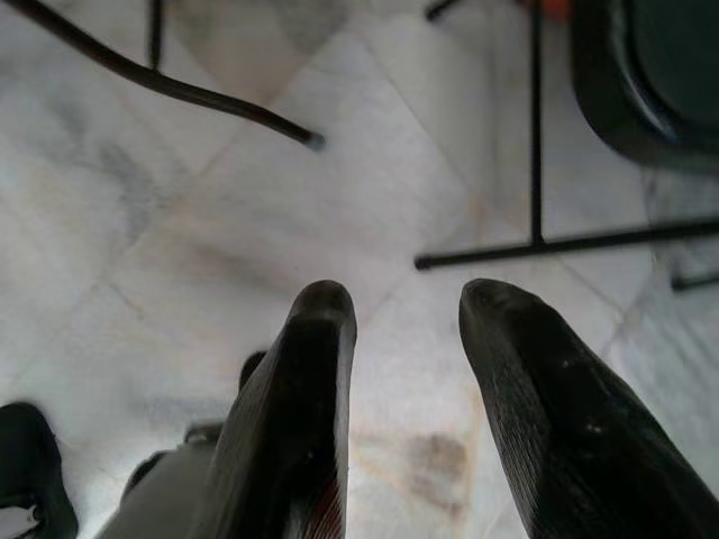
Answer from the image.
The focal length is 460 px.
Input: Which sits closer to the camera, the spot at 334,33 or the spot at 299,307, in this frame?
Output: Should be the spot at 299,307.
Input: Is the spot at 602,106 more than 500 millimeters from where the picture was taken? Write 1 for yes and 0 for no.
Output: 0
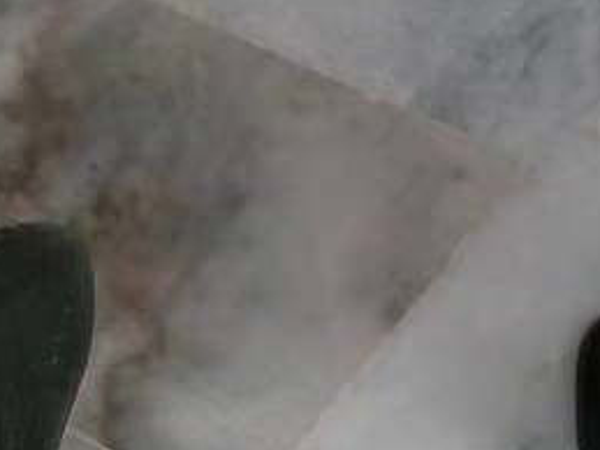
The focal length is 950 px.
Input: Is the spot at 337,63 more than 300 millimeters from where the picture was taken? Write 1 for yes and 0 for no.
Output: 1
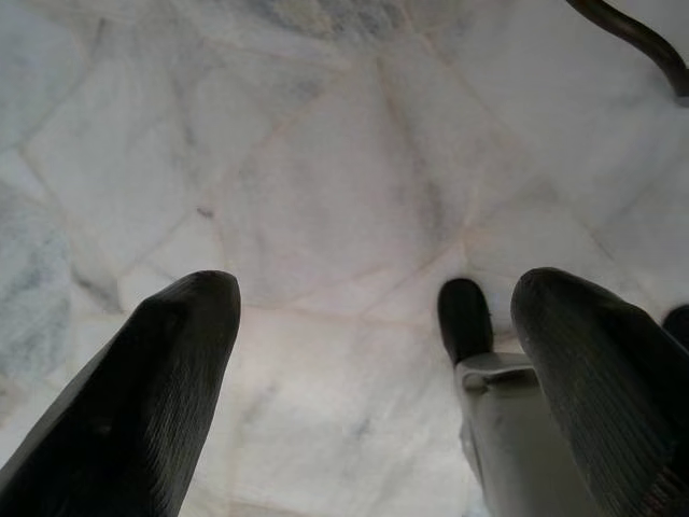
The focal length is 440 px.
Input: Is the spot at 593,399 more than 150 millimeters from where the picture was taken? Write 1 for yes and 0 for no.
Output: 0
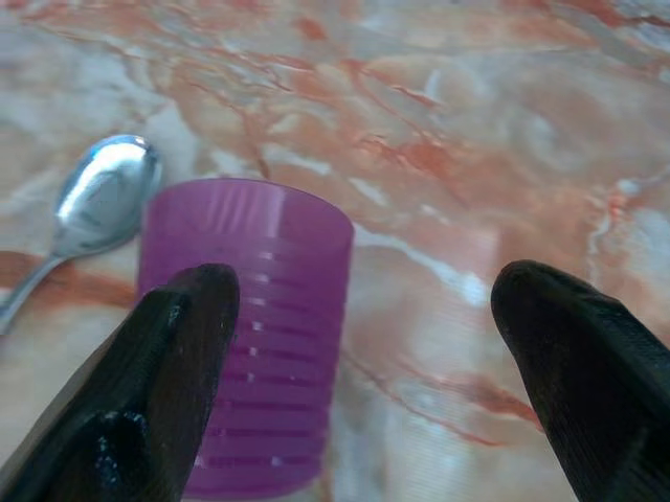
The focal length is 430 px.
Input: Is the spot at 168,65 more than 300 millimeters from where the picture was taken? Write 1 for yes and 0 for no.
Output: 0
